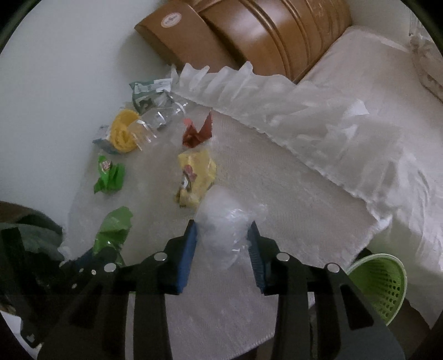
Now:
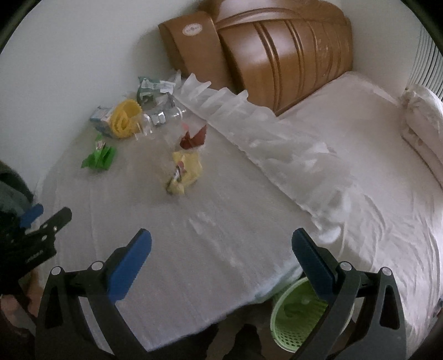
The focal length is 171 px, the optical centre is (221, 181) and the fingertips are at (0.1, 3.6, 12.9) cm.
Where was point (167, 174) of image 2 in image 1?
[177, 184]
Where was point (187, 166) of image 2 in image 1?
[197, 169]
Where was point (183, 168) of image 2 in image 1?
[192, 173]
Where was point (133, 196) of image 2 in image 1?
[148, 215]
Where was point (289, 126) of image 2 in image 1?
[313, 89]
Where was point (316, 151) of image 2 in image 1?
[354, 114]
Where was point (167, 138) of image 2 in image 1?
[174, 139]
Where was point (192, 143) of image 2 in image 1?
[200, 137]
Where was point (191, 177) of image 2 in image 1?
[204, 181]
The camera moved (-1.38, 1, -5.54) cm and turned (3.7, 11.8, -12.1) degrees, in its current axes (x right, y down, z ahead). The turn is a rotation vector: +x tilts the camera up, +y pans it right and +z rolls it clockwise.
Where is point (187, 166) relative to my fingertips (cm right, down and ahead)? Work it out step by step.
Match in image 1: (197, 169)
Lens distortion: small
Corrected for the turn = (197, 169) rotated by (-3.7, -11.8, 12.1) degrees = (162, 171)
Disparity in x = 162 - 187 = -25 px
Pixels from centre = 162 - 221 = -59 px
Depth = (focal length · move right - pixels from centre · move ahead) / disparity = (171 · (-1.38) - (-59) · (-5.54)) / (-25) = (-235.98 - 326.86) / (-25) = -562.84 / (-25) = 22.5 cm
Right of the camera ≈ -4.6 cm
Down from the camera ≈ -2.1 cm
Offset = (right, down, depth) - fingertips = (-4.6, -2.1, 22.5) - (0.1, 3.6, 12.9) = (-4.7, -5.7, 9.6) cm
Is that point where the fingertips would close? no
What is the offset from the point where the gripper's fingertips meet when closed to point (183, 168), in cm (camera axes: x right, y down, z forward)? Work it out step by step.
Match in image 1: (192, 173)
Lens distortion: small
Corrected for the turn = (192, 173) rotated by (-3.7, -11.8, 12.1) degrees = (156, 174)
Disparity in x = 156 - 183 = -27 px
Pixels from centre = 156 - 221 = -65 px
Depth = (focal length · move right - pixels from centre · move ahead) / disparity = (171 · (-1.38) - (-65) · (-5.54)) / (-27) = (-235.98 - 360.1) / (-27) = -596.08 / (-27) = 22.1 cm
Right of the camera = (x - centre x) · depth / focal length = (183 - 221) · 22.1 / 171 = -4.9 cm
Down from the camera = (y - centre y) · depth / focal length = (168 - 181) · 22.1 / 171 = -1.7 cm
Offset = (right, down, depth) - fingertips = (-4.9, -1.7, 22.1) - (0.1, 3.6, 12.9) = (-5.0, -5.3, 9.2) cm
Is that point where the fingertips would close? no
